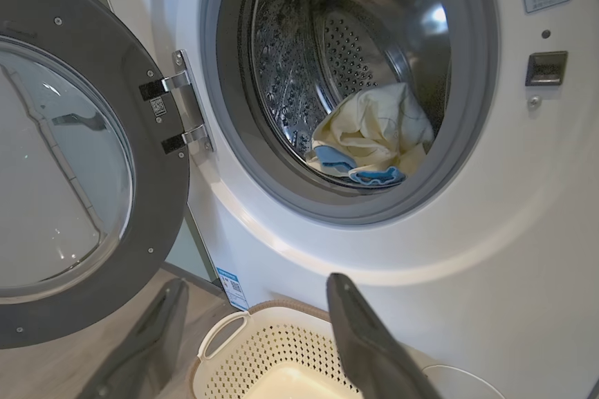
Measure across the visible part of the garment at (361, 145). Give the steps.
Actual size ≈ 16.8 cm
Opposite edges: (318, 170), (423, 111)
Size in pixels = √((423 - 318)² + (170 - 111)²) = 120 px
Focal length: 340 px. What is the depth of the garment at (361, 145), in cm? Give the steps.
Distance = focal length × actual size / size in pixels = 340 × 16.8 / 120 = 47.6 cm
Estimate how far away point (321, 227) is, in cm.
44.9
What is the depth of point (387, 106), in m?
0.450
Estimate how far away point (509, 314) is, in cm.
31.3
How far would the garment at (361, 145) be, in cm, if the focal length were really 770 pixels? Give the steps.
Distance = focal length × actual size / size in pixels = 770 × 16.8 / 120 = 107.8 cm
